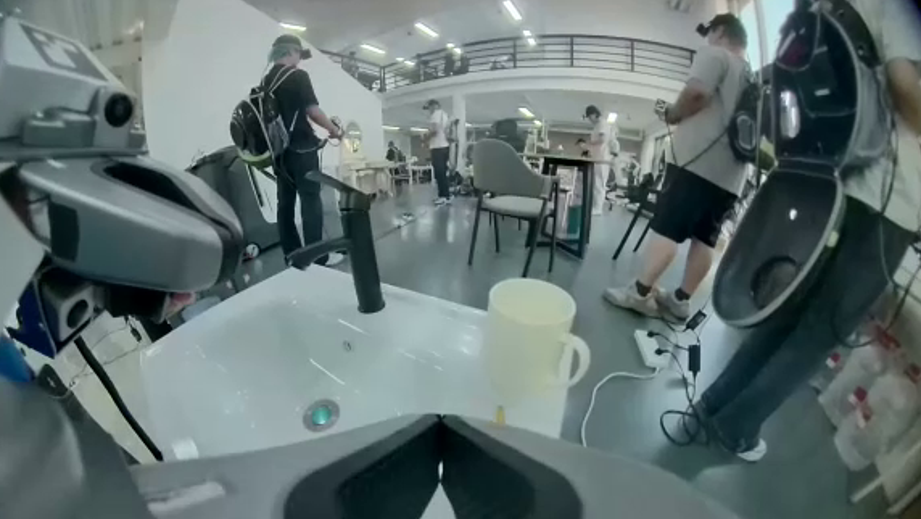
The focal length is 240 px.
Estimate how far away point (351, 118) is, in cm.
378.9
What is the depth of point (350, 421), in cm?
31.8
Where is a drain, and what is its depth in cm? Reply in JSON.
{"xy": [321, 416], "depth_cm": 32.2}
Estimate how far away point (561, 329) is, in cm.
19.4
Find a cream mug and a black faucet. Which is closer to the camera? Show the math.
Cream mug: at (528, 339), depth ≈ 20.0 cm
Black faucet: at (356, 232), depth ≈ 31.0 cm
Comparison: 20.0 < 31.0
Answer: cream mug
